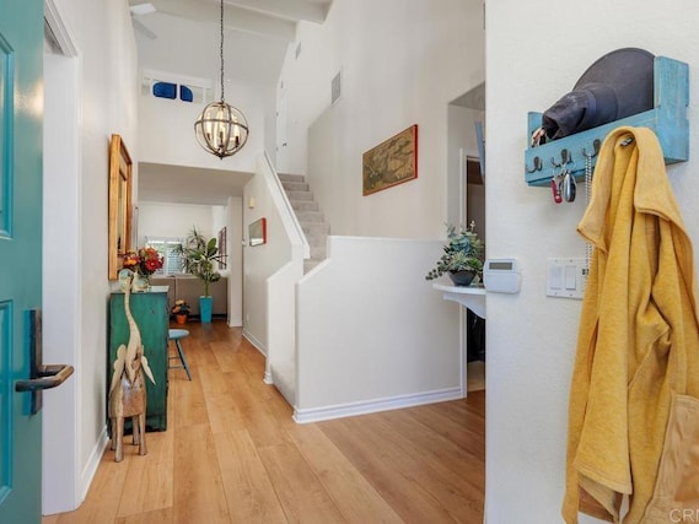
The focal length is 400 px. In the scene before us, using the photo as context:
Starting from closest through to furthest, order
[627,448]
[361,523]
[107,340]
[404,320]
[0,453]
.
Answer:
[0,453] → [627,448] → [361,523] → [107,340] → [404,320]

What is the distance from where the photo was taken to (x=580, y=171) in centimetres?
103

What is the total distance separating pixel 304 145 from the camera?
22.8 ft

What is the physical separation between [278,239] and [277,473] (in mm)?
2704

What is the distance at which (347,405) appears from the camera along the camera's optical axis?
2.96 metres

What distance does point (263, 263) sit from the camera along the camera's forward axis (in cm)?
503

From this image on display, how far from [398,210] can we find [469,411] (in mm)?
1975

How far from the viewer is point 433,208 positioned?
3558mm

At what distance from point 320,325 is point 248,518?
1.35 meters

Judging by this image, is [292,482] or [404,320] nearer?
[292,482]

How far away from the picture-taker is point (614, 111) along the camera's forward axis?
969mm

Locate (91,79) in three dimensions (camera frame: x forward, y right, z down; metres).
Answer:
(2.09, -1.38, -0.98)

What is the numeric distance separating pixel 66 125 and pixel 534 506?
2372 millimetres

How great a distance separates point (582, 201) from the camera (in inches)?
43.4

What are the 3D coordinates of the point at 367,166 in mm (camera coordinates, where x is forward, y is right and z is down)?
(4612, 211, -1112)

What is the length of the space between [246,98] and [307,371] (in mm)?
4147

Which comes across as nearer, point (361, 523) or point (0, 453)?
point (0, 453)

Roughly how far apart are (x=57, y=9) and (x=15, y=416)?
1.60 meters

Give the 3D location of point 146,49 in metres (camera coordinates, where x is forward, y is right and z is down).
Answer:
(7.42, -3.84, -4.02)

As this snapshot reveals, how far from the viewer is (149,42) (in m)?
7.28

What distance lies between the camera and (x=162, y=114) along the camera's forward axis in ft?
16.3

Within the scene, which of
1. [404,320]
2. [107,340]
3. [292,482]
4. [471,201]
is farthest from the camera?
[471,201]

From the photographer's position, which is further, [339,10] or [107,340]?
[339,10]
